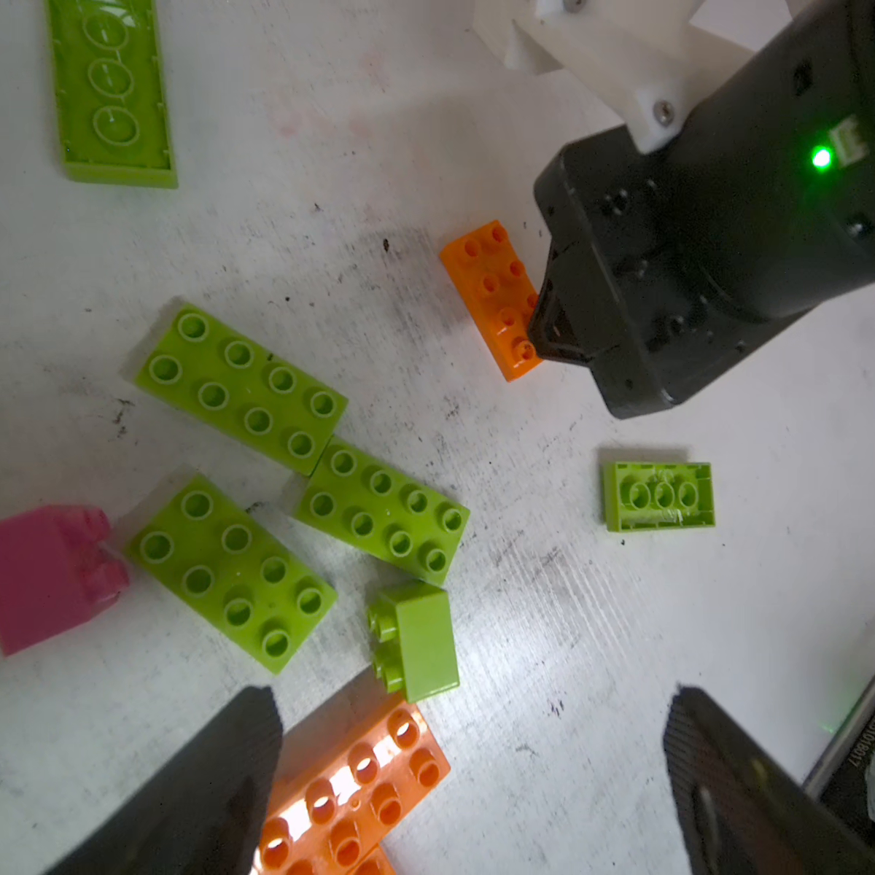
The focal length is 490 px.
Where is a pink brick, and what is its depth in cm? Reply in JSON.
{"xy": [41, 575], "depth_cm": 12.7}
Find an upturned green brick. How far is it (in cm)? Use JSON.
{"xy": [658, 497], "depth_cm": 24.6}
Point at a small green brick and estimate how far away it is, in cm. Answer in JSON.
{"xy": [415, 639], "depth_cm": 16.5}
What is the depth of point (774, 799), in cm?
6.6
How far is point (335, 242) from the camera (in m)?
0.200
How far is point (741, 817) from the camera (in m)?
0.070
